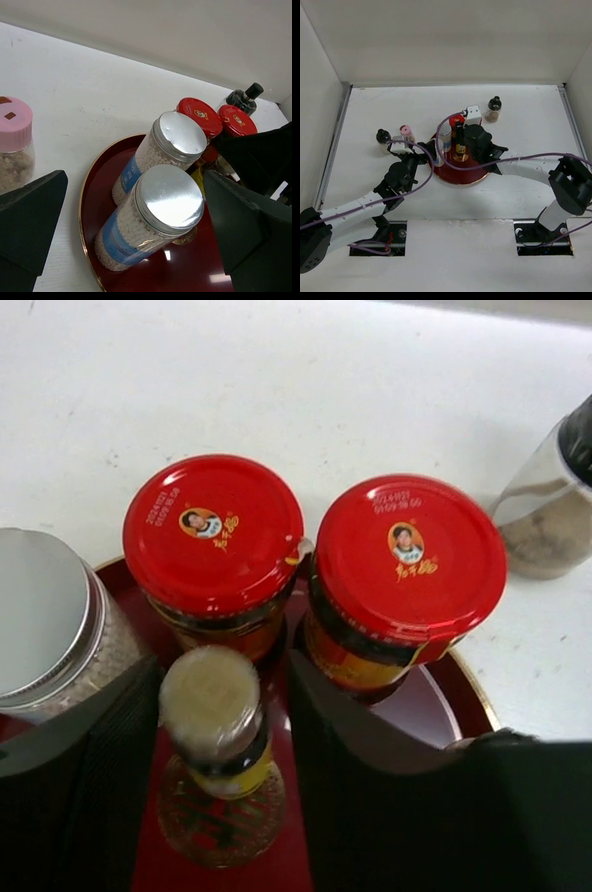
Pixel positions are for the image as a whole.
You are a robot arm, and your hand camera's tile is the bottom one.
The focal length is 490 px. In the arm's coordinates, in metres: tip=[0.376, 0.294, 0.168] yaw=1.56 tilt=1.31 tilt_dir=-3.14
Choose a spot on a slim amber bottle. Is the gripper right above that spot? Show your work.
Slim amber bottle: pixel (212, 713)
Where the gripper would land: (223, 663)
Offset right in the image ≈ -0.002 m
Offset up in the image ≈ -0.017 m
Image right, in the arm's axes = (cos(yaw), sin(yaw)) = (cos(1.56), sin(1.56)) = (0.011, 1.000)
Image up, in the arm's axes = (-sin(yaw), cos(yaw)) = (-1.000, 0.011)
Move = offset right × image right + offset up × image up = -0.002 × (0.011, 1.000) + (-0.017) × (-1.000, 0.011) = (0.017, -0.002) m
Goal = tip + move = (0.376, 0.294) + (0.017, -0.002) = (0.393, 0.292) m
Distance to move = √(0.017² + (-0.002)²) = 0.017 m
Lined up (within 0.02 m)? 0.017 < 0.02, so yes
